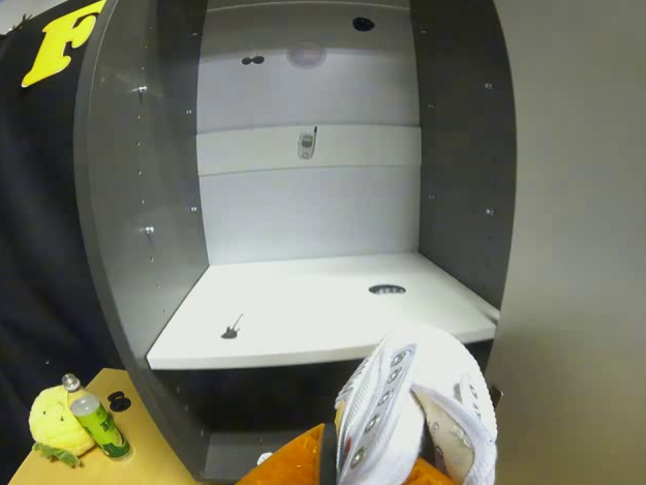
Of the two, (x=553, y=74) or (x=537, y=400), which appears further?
(x=537, y=400)

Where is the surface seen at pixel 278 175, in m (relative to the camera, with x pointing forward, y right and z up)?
(0.486, -0.065, 0.114)

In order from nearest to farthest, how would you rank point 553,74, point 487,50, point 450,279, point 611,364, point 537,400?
point 611,364, point 553,74, point 537,400, point 487,50, point 450,279

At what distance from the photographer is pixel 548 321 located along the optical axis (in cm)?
21.7

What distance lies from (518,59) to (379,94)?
27.3 centimetres

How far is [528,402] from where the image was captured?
0.739ft

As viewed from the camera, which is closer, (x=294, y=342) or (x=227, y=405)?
(x=294, y=342)

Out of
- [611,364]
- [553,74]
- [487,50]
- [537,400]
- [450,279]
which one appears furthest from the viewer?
[450,279]

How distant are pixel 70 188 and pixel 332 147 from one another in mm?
587

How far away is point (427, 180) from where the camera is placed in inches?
18.39

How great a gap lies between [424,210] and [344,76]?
266 millimetres

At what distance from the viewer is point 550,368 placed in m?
0.21

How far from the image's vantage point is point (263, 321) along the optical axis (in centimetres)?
31.3

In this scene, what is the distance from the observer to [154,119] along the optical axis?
30.4cm

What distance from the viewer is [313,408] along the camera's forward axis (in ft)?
1.34

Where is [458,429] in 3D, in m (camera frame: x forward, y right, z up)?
(0.093, 0.047, -0.073)

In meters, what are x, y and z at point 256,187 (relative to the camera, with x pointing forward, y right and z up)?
(0.489, -0.097, 0.094)

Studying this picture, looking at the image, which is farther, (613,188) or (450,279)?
(450,279)

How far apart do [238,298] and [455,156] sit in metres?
0.32

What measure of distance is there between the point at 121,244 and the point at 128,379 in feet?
2.00

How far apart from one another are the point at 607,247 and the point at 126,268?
353 mm

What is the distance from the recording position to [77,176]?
19.0 cm

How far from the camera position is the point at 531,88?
0.21m
